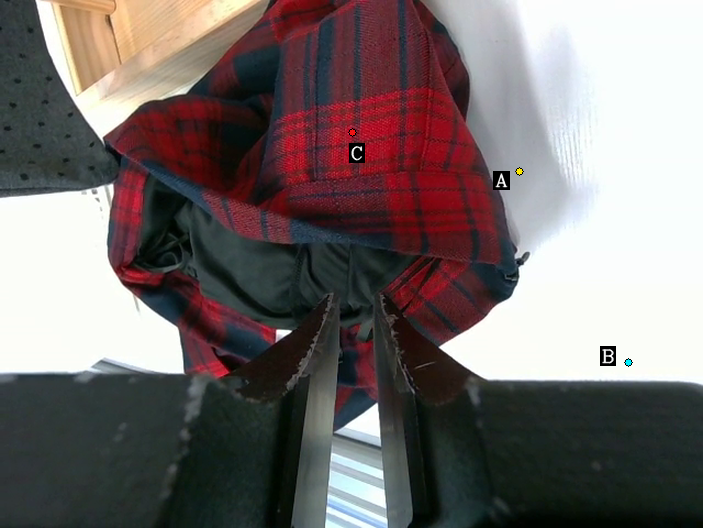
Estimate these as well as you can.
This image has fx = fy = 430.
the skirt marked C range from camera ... 17 centimeters
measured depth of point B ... 25 centimeters
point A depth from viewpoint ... 25 centimeters
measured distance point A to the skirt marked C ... 12 centimeters
